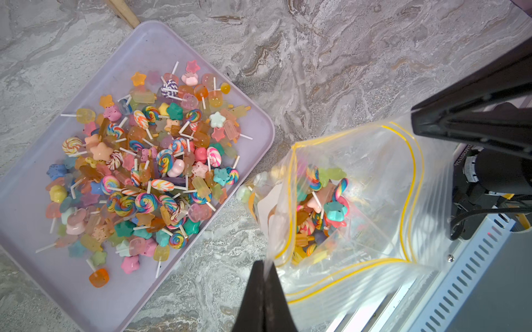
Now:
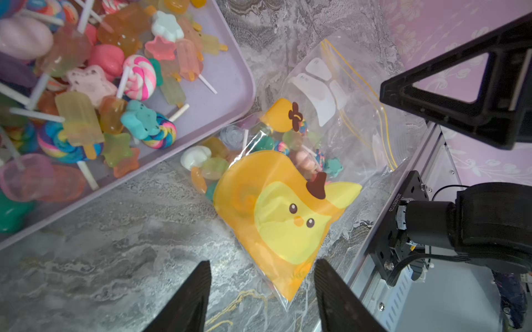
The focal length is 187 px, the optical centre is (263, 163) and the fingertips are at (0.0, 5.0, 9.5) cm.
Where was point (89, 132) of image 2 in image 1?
[205, 190]
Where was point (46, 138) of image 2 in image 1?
[194, 197]
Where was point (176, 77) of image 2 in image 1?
[228, 145]
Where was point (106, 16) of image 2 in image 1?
[193, 134]
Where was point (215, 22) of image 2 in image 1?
[239, 95]
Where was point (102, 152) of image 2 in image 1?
[212, 196]
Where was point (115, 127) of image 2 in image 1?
[213, 183]
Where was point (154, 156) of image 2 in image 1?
[232, 188]
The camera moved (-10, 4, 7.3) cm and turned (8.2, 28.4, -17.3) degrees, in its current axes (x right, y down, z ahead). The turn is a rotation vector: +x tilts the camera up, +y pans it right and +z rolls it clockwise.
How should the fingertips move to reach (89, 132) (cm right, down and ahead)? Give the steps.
Match in image 1: (205, 190)
Lens distortion: small, but non-square pixels can throw off triangulation
Depth by eye ≈ 10.4 cm
Right of the camera ≈ -9.8 cm
Down from the camera ≈ -1.6 cm
Offset = (right, down, depth) - fingertips = (-9.8, -1.6, 10.4) - (0.0, 5.0, 9.5) = (-9.8, -6.6, 0.9) cm
Would closing now pinch that exact spot? no
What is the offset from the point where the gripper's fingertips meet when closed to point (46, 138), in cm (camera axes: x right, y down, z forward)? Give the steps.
Match in image 1: (194, 197)
Lens distortion: small, but non-square pixels can throw off triangulation
Depth by eye ≈ 10.1 cm
Right of the camera ≈ -11.8 cm
Down from the camera ≈ -1.2 cm
Offset = (right, down, depth) - fingertips = (-11.8, -1.2, 10.1) - (0.0, 5.0, 9.5) = (-11.8, -6.2, 0.6) cm
Would closing now pinch that exact spot? no
